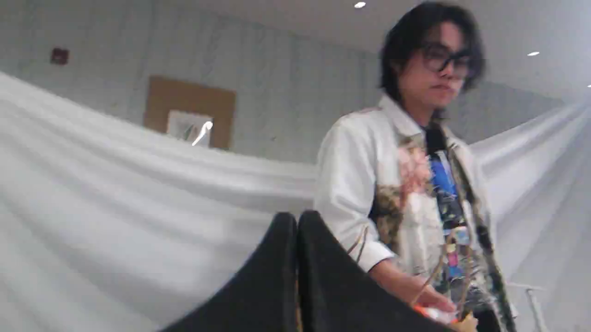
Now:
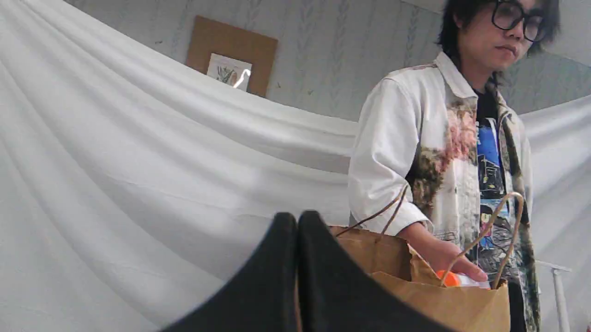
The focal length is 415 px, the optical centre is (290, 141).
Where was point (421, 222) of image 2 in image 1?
[388, 259]
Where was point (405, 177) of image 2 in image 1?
[368, 216]
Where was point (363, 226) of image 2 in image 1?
hidden
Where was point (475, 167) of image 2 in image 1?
[433, 199]
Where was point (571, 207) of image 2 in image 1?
[533, 226]
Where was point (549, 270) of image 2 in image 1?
[523, 291]
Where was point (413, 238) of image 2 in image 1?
[382, 276]
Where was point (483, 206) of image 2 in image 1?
[446, 237]
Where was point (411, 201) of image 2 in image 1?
[376, 239]
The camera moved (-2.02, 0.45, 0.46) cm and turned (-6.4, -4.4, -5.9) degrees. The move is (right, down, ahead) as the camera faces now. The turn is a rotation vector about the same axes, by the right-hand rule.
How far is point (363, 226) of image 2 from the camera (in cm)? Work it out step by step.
Match in image 1: hidden, so can't triangulate
Depth ~ 78.8 cm
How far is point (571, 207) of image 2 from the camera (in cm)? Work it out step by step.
Match in image 1: (533, 226)
Lens distortion: small
With the camera's turn undone = (533, 226) rotated by (6.4, 4.4, 5.9) degrees = (564, 208)
Parallax in x = 564 - 571 = -7 px, too small to triangulate
Depth ~ 153.7 cm
